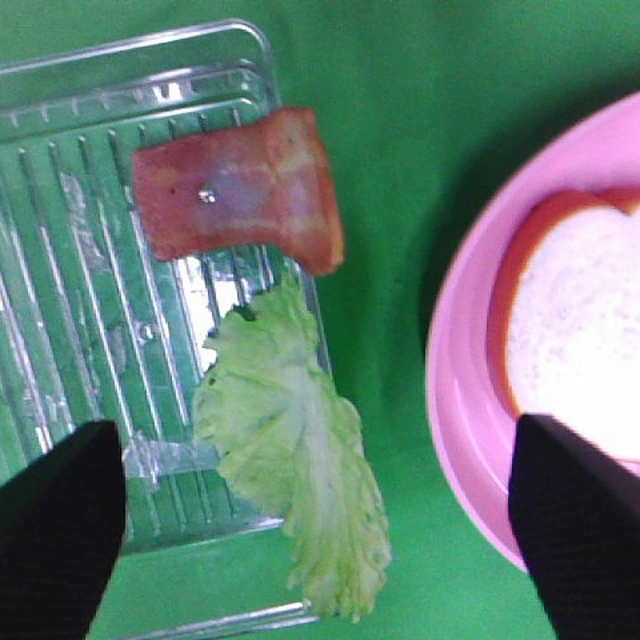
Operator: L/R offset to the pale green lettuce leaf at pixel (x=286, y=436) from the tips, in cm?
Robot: left by 1
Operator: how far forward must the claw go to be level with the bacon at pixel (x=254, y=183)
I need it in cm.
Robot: 13
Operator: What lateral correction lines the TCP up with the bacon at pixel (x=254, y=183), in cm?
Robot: left by 2
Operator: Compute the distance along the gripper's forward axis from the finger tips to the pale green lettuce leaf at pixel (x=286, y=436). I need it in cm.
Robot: 11
